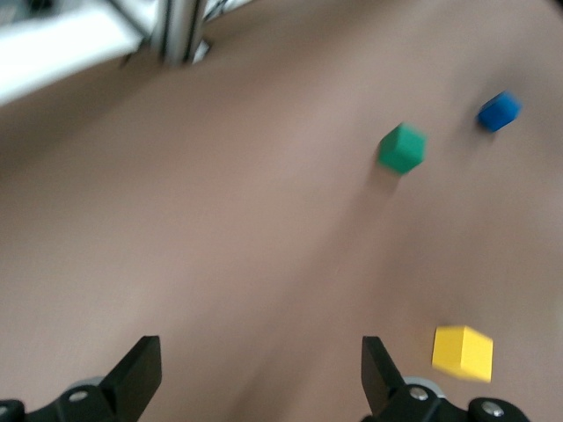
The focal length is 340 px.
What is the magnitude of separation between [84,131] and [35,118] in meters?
0.04

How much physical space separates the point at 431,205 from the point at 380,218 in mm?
112

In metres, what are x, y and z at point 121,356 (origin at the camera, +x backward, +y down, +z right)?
(-0.313, 0.131, -0.150)

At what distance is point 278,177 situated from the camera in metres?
0.44

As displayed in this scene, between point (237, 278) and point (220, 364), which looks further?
point (237, 278)

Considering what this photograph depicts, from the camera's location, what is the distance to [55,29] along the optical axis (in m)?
0.38

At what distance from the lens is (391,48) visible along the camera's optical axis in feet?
2.08

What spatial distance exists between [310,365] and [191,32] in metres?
0.41

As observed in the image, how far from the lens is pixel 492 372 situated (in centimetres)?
48.4

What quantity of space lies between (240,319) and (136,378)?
0.25 meters

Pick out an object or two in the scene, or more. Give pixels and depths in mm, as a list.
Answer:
- blue block [499, 112]: 654 mm
- green cube [402, 148]: 485 mm

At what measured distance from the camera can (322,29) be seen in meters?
0.57

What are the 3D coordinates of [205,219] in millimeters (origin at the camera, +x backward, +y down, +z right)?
(-387, 5, -89)

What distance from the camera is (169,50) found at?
0.41 m

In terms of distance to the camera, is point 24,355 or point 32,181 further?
point 32,181

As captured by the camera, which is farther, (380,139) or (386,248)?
(380,139)

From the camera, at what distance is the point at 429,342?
18.00 inches

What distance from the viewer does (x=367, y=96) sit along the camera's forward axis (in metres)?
0.56
